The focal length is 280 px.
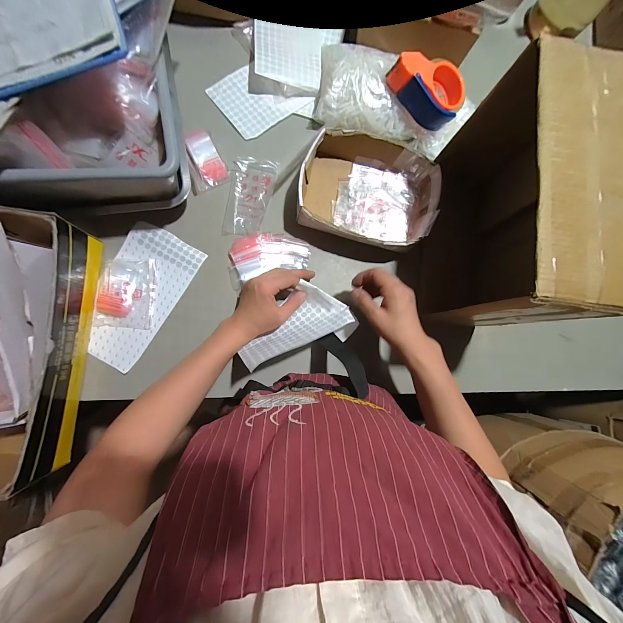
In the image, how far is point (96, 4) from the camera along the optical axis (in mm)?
271

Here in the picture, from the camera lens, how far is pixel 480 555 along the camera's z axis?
0.168 m

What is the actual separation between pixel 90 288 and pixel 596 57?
73.4 cm

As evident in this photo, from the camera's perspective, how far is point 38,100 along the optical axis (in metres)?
0.302

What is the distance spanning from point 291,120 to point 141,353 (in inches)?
19.72

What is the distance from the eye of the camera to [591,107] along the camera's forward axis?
12.23 inches

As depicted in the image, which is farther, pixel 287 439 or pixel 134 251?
pixel 134 251

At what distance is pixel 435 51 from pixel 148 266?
686 mm

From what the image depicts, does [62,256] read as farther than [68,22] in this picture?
Yes

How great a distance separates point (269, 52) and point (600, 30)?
77.9 centimetres

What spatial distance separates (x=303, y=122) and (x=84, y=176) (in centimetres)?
37.5

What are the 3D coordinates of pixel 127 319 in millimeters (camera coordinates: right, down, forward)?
(-301, 14, 453)

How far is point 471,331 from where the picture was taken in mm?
539

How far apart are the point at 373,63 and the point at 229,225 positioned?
391 mm

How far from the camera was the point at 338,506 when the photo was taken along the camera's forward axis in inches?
6.96

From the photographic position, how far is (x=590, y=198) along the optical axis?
29.2 centimetres

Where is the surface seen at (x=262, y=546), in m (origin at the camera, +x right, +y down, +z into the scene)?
(-0.029, 0.139, 0.163)

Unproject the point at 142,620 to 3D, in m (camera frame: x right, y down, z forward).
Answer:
(-0.086, 0.157, 0.140)

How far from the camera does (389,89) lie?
1.663ft

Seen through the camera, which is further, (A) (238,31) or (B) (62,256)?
(A) (238,31)

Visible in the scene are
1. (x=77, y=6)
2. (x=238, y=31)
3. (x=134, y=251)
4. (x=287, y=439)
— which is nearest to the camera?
(x=287, y=439)

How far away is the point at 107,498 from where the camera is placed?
26.3cm

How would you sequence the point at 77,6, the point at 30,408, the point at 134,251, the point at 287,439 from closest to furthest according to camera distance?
1. the point at 287,439
2. the point at 77,6
3. the point at 30,408
4. the point at 134,251
